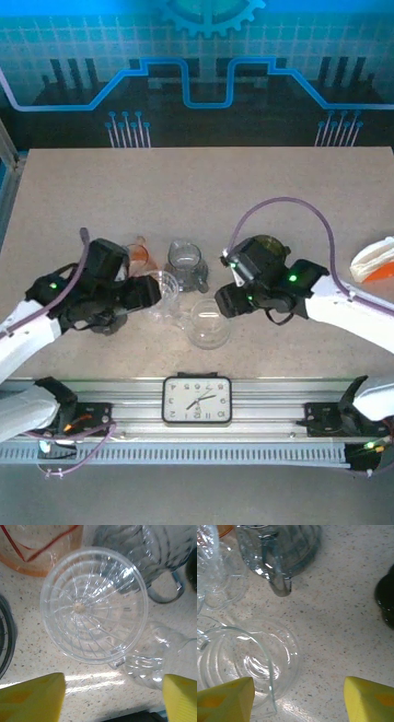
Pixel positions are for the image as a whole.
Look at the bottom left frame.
From this vantage point, how far off is pixel (3, 680)?
A) 28.2 inches
B) 7.7 inches
C) 4.1 inches
D) 14.8 inches
B) 7.7 inches

What distance separates pixel (20, 604) from the camera?
A) 4.5 inches
B) 1.5 inches
C) 2.6 inches
D) 7.7 inches
D) 7.7 inches

Which sits further from the lens, pixel (58, 694) or pixel (79, 539)?
A) pixel (79, 539)
B) pixel (58, 694)
A) pixel (79, 539)

What's the z-distance of pixel (12, 673) from the camera?
A) 7.8 inches
B) 1.8 inches
C) 3.7 inches
D) 16.5 inches
A) 7.8 inches

Would you say pixel (30, 579) sits under 3.9 inches away from the camera?
A) Yes
B) No
B) No

From pixel (20, 604), how far is pixel (58, 694)?
A) 5.7 inches
B) 9.4 inches
A) 5.7 inches

What is the depth value of pixel (185, 548)?
A) 54.1 inches
B) 13.8 inches
C) 7.0 inches
D) 27.3 inches
C) 7.0 inches

